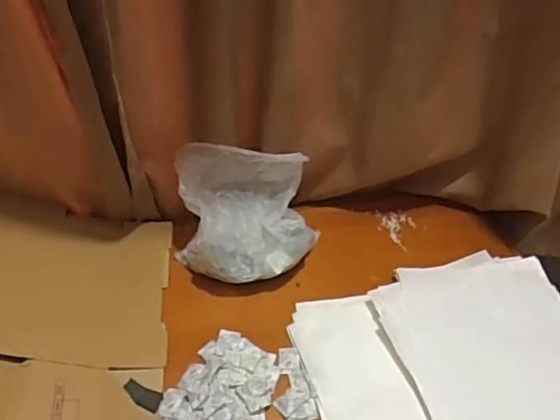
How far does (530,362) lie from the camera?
2.606 ft

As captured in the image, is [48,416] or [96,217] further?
[96,217]

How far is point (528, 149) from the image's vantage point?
2.732 ft

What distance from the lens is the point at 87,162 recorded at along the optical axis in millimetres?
814

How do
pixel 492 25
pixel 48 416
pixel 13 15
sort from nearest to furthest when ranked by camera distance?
pixel 13 15 < pixel 48 416 < pixel 492 25

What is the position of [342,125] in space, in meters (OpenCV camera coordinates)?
(0.092, -0.126, 0.862)

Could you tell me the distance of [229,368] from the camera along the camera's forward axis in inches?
30.13

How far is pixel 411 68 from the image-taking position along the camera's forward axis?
781mm

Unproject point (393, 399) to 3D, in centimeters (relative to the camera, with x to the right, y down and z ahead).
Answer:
(14.7, 24.6, 75.3)

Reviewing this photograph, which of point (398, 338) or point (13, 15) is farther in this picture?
point (398, 338)

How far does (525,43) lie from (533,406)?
45.7 cm

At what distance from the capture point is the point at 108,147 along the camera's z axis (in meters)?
0.77

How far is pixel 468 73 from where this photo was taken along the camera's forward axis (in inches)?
32.41

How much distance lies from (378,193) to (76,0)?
0.64m

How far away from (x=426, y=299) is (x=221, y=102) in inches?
16.12

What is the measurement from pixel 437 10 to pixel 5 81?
53.5 cm

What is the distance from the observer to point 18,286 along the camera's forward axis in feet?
2.59

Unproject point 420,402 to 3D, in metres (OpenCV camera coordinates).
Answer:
(0.179, 0.246, 0.747)

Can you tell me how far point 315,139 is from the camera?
88.1 cm

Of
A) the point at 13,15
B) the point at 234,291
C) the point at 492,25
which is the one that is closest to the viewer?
the point at 13,15

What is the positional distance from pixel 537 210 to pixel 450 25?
0.33m

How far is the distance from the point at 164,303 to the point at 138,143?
0.787 feet
